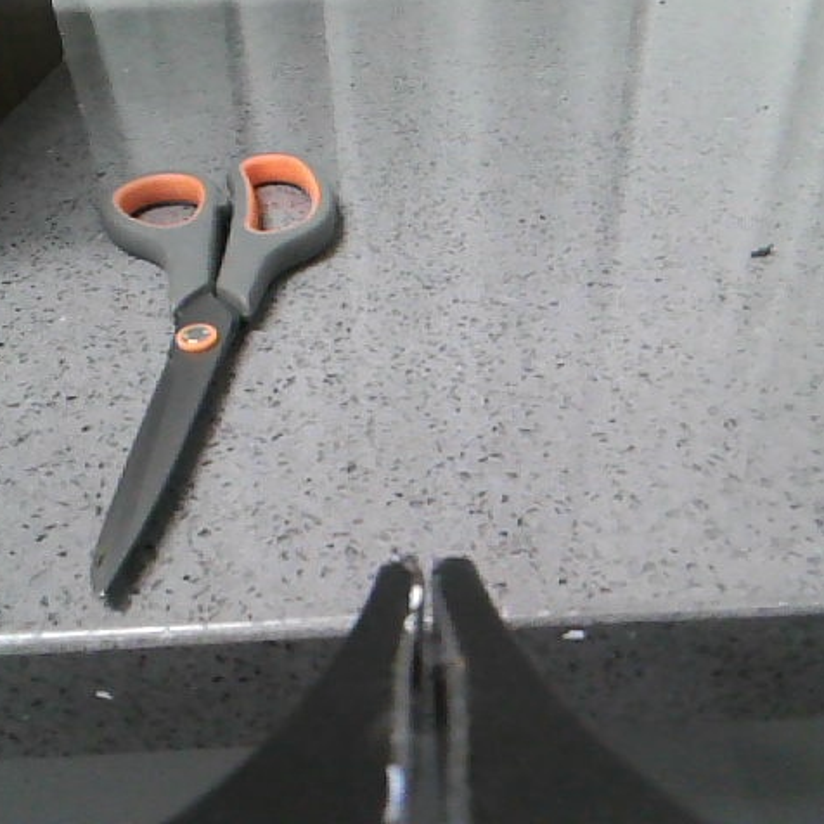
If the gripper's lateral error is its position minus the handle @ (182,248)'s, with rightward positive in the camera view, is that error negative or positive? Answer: positive
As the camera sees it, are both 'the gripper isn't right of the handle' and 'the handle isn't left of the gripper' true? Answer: no
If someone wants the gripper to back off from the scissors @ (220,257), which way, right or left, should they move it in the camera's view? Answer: right
